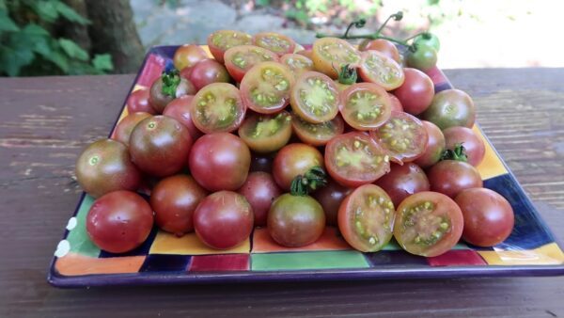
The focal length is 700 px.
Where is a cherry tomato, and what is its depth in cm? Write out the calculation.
Position in the image: (119, 221)
Opposite edges: (87, 232), (151, 210)
Span in the image = sqrt((151 - 87)**2 + (232 - 210)**2) = 68 px
Actual span ~ 2.9 cm
Distance from the camera = focal length * actual span / span in the image = 700 * 2.9 / 68 = 29.9 cm
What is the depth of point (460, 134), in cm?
34.6
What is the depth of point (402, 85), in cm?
35.4
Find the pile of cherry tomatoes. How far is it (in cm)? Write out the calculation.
Position in the image: (294, 151)
Opposite edges: (91, 147), (482, 154)
Span in the image = sqrt((482 - 91)**2 + (154 - 147)**2) = 391 px
Actual span ~ 17.8 cm
Distance from the camera = focal length * actual span / span in the image = 700 * 17.8 / 391 = 31.9 cm
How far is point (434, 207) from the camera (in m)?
0.304
